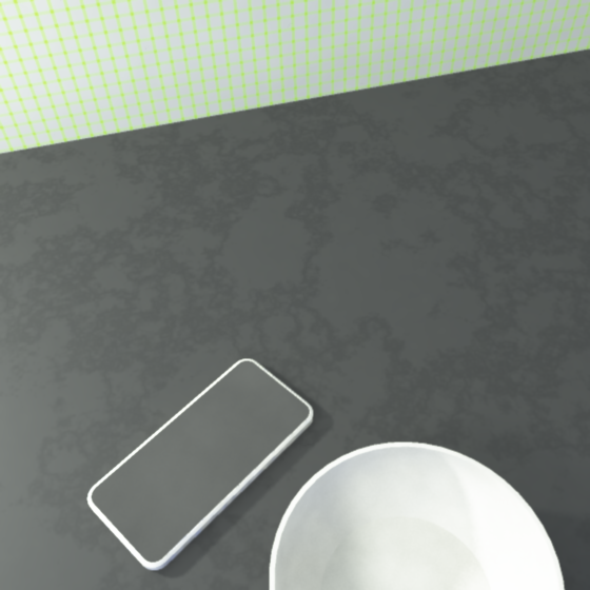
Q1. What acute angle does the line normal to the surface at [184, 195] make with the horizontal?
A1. 90°

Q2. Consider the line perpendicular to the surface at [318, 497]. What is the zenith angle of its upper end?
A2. 73°

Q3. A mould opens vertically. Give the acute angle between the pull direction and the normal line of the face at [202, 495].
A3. 0°

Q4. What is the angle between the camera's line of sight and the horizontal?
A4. 51°

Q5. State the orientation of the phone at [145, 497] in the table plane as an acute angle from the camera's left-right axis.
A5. 47°

